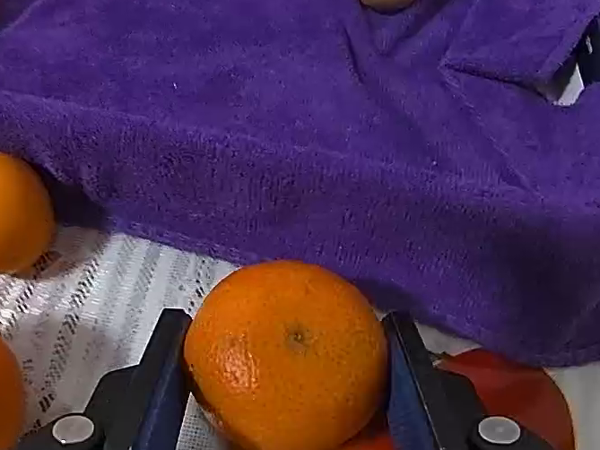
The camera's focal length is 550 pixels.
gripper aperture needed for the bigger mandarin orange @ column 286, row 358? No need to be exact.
~4 cm
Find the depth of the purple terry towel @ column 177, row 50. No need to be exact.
~20 cm
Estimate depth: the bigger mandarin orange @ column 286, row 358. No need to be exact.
~9 cm
